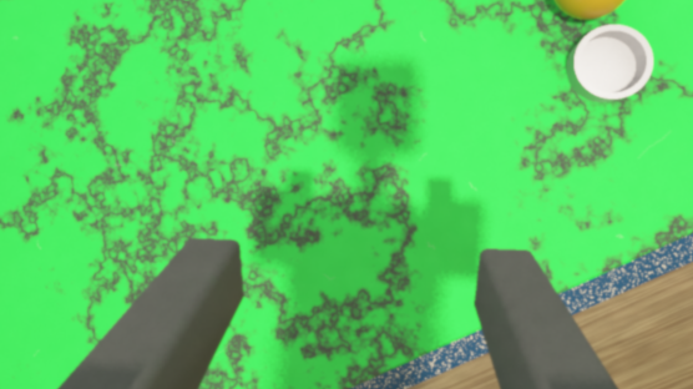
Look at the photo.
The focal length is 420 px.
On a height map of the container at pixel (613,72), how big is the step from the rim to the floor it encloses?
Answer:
0.5 inches
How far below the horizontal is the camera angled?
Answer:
77 deg
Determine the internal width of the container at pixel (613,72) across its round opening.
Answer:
1.4 inches
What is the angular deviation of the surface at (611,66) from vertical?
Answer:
90 deg
